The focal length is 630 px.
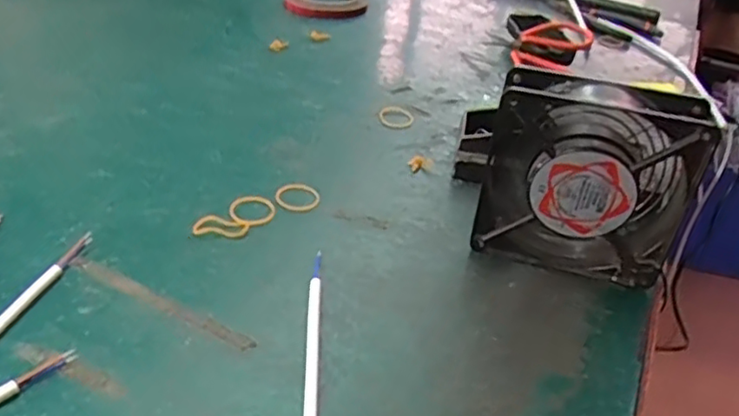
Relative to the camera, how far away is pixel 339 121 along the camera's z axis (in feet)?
1.849

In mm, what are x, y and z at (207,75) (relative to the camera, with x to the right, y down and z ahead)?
(-163, -133, 637)

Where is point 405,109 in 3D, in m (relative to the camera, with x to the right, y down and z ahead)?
(0.033, -0.092, 0.588)

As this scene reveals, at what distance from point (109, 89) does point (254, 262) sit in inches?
11.57

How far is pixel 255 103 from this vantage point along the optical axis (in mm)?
592

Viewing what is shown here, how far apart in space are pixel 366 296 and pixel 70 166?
0.842ft

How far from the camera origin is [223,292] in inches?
14.83

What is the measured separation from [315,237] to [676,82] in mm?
456

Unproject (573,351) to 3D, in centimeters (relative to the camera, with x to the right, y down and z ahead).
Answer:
(11.7, 8.2, 36.0)

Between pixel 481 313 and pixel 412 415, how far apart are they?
3.41 inches

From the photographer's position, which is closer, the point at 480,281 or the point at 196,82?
the point at 480,281

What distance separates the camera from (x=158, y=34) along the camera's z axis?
2.367 feet

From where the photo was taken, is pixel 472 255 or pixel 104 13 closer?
pixel 472 255

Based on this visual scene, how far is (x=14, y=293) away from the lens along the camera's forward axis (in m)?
0.363

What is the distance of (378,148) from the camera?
21.22 inches

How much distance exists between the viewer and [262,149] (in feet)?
1.707

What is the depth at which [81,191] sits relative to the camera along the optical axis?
449 mm

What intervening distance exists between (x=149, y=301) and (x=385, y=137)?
0.859 ft

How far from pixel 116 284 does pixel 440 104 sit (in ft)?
1.161

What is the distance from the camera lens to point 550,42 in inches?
26.41

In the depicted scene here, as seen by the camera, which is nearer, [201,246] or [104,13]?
[201,246]

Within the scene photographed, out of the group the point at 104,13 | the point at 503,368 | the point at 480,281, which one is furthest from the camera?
the point at 104,13

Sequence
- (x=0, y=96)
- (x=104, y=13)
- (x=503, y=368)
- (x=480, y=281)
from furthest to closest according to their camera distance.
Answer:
(x=104, y=13) > (x=0, y=96) > (x=480, y=281) > (x=503, y=368)
